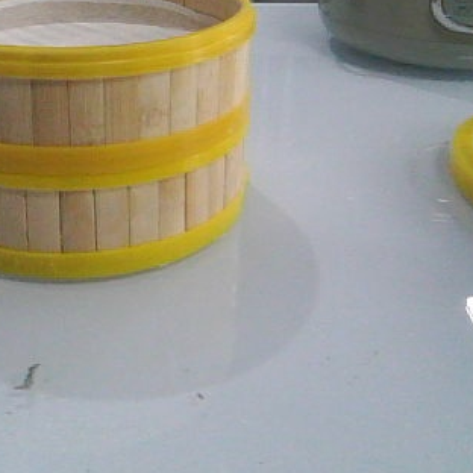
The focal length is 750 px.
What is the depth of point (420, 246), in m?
0.437
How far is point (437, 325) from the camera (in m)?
0.370
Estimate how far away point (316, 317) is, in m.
0.377
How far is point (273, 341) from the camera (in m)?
0.360
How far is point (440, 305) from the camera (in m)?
0.385
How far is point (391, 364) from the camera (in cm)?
34.4
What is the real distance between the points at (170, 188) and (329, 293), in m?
0.101
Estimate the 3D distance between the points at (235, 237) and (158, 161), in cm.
9.0
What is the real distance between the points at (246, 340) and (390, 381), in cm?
6.7
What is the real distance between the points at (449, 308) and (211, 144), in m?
0.148
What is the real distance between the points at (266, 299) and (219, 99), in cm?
10.9
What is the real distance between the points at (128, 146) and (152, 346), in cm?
9.9
